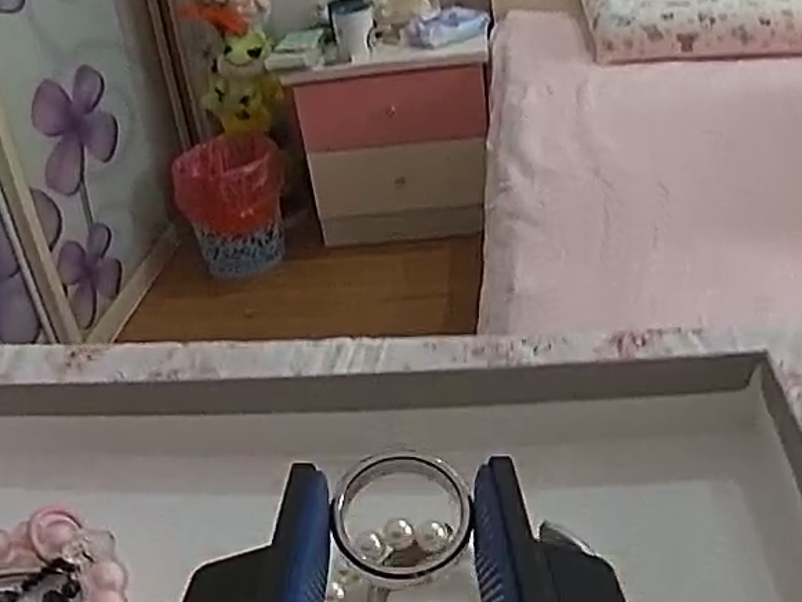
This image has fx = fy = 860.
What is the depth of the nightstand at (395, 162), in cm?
205.0
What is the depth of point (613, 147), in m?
1.28
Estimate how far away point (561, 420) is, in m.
0.28
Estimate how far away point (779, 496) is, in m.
0.24
